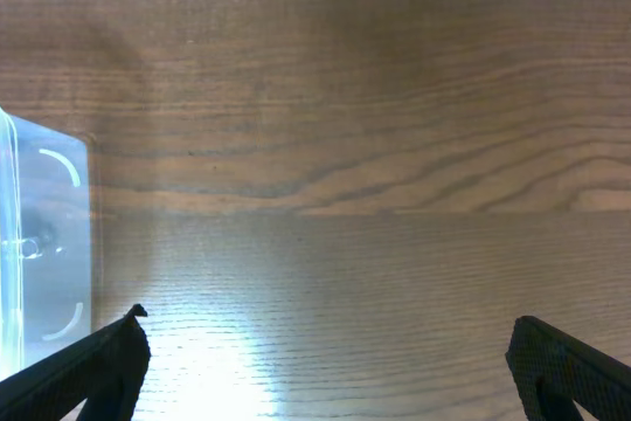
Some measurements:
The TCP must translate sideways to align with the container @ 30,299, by 228 millimetres to the left.
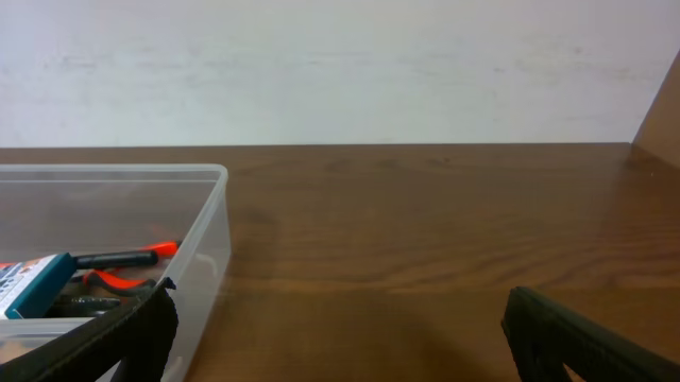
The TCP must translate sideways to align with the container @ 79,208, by 257 millimetres to the left.
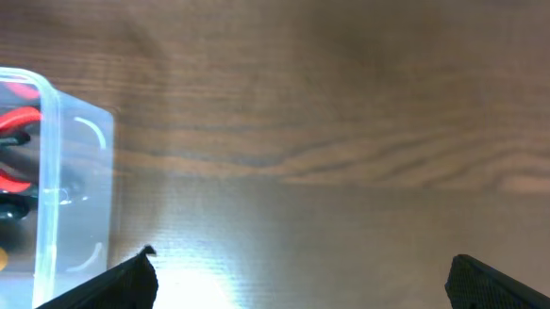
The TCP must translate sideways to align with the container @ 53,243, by 162 millimetres to the left.
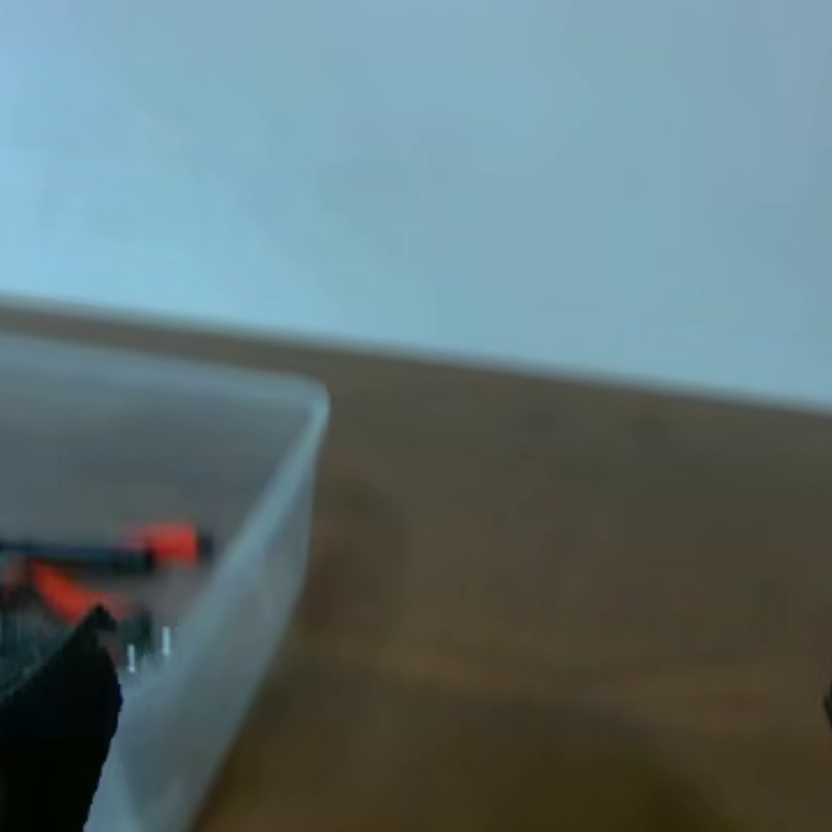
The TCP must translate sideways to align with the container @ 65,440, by 192 millimetres to the left.
